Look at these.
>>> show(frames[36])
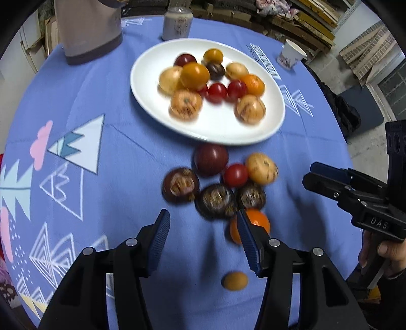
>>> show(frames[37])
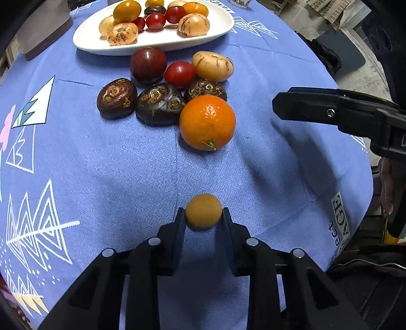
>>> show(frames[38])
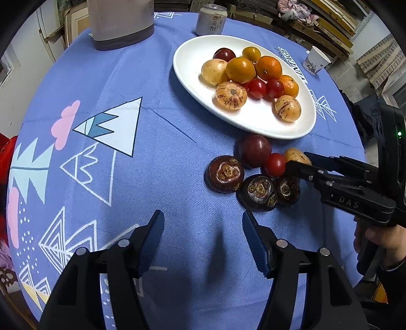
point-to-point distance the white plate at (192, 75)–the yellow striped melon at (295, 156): 18.7 cm
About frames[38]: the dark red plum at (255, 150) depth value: 16.1 cm
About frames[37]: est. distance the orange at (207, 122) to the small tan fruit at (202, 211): 6.3 cm
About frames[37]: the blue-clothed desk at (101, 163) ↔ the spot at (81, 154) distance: 2.6 cm
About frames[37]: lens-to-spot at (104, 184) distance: 11.7 cm
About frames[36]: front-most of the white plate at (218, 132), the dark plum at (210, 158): the dark plum
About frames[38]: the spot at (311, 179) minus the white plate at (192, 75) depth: -6.4 cm
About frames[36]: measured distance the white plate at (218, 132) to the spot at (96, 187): 17.4 cm
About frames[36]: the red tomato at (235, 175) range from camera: 17.8 cm
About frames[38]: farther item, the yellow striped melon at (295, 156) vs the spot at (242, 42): the spot at (242, 42)
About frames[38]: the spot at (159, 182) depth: 16.6 cm
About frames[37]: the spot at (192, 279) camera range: 11.7 cm
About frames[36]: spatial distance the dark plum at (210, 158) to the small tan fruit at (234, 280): 14.4 cm
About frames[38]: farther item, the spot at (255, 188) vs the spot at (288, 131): the spot at (288, 131)
